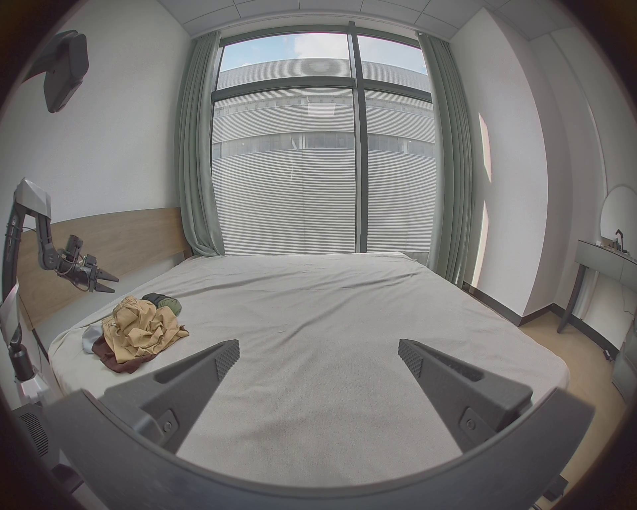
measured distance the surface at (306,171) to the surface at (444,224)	53 inches
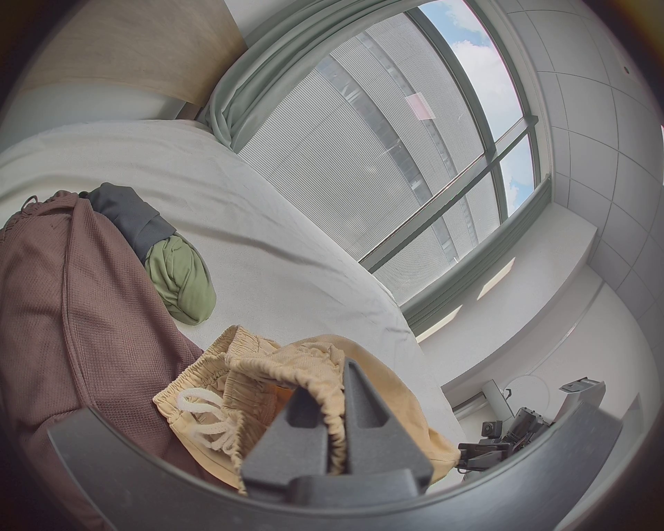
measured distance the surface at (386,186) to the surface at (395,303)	39 inches
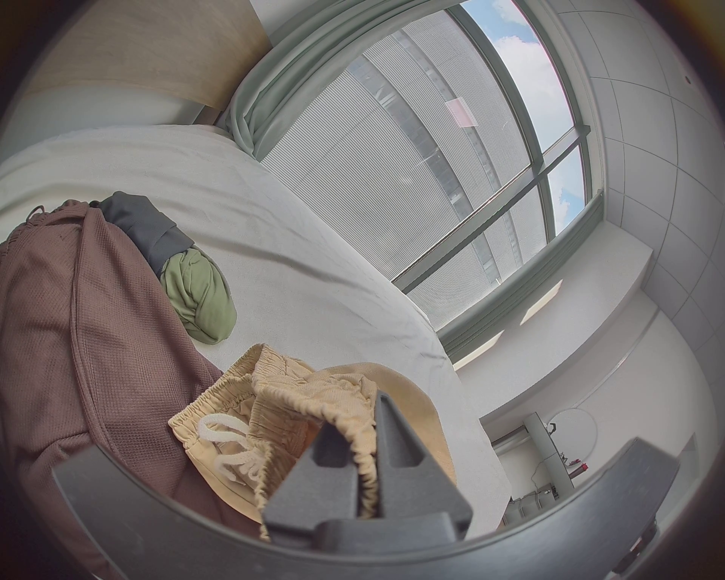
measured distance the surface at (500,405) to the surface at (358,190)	87 inches
